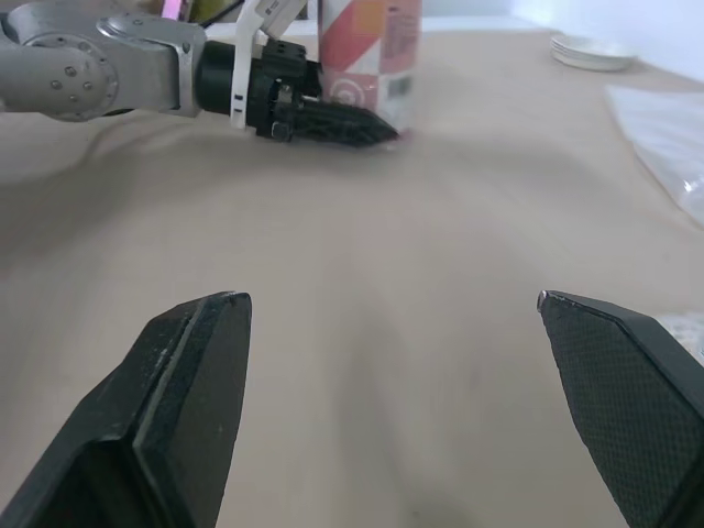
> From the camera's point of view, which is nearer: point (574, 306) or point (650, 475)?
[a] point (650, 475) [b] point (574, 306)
a
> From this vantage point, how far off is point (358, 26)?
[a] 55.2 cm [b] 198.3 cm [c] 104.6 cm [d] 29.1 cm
d
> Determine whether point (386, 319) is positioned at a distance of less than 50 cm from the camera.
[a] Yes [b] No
a
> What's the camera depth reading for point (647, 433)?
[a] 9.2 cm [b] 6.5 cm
b
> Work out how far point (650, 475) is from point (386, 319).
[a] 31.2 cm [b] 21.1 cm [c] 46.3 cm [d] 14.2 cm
d
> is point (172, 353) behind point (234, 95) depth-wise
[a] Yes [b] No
b
